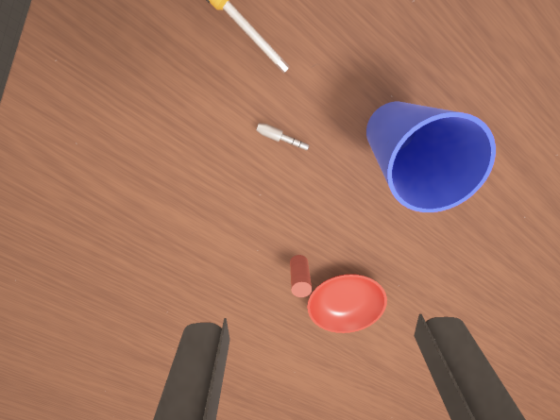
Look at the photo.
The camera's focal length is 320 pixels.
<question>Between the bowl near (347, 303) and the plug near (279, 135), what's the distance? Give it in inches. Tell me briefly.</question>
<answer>Approximately 9.6 inches.</answer>
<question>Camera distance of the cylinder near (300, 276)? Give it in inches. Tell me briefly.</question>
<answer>Looks like 13.7 inches.</answer>
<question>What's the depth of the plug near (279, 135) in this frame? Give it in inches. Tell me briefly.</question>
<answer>11.9 inches from the camera.</answer>
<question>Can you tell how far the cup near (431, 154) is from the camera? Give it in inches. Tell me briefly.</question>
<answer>I'd say 11.1 inches.</answer>
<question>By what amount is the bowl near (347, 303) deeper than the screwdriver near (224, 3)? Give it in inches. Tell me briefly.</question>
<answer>The bowl near (347, 303) is farther by 6.5 inches.</answer>
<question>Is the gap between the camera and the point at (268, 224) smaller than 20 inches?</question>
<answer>Yes</answer>
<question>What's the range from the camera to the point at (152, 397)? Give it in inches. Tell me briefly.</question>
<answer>It's about 20.5 inches away.</answer>
